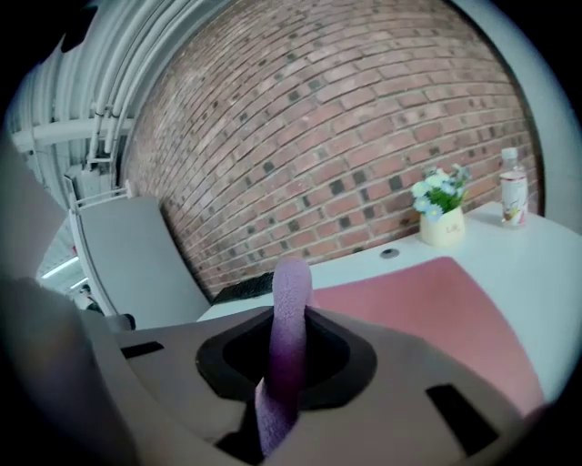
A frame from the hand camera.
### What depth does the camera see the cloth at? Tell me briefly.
The depth is 0.092m.

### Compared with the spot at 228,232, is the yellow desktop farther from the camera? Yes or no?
I don't see any yellow desktop in this image.

